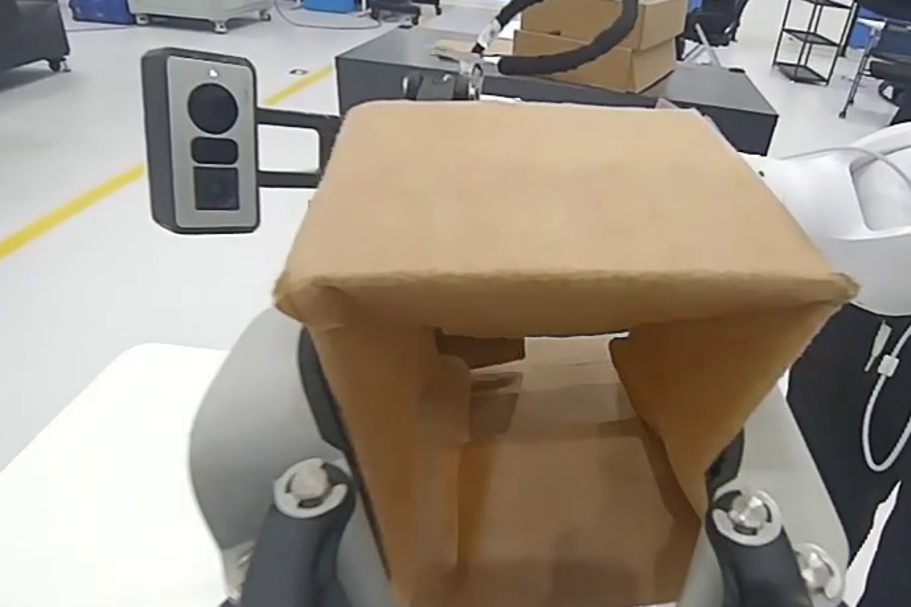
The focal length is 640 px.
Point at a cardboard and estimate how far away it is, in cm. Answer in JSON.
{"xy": [471, 255], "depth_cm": 8.2}
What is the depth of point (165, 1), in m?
4.728
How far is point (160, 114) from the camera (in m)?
0.222
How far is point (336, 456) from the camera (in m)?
0.094
